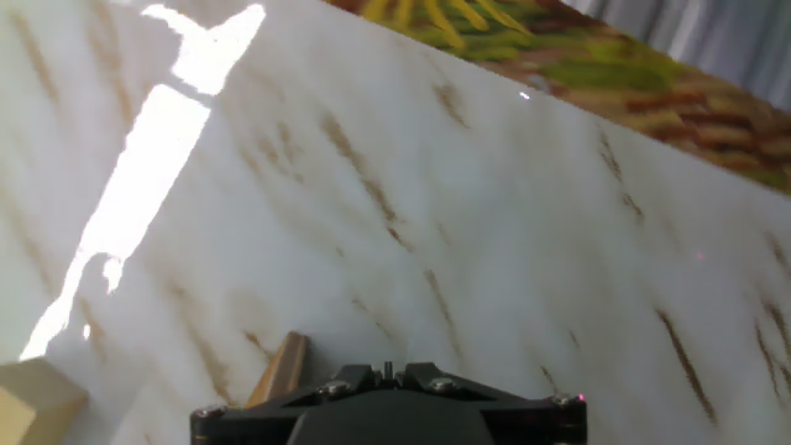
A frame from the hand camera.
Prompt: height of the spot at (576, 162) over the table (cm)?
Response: 0.0 cm

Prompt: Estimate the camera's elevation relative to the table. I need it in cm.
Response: 45.1 cm

